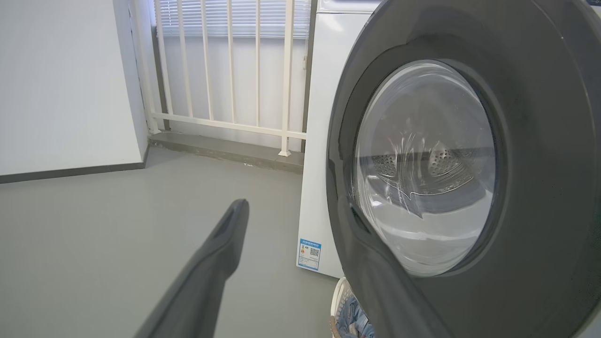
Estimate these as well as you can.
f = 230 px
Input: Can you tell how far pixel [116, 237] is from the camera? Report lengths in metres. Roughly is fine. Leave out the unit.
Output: 0.77
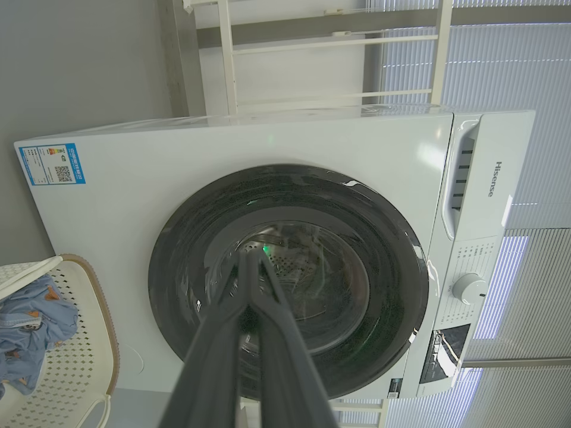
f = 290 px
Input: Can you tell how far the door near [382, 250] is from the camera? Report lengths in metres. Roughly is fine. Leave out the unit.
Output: 0.46
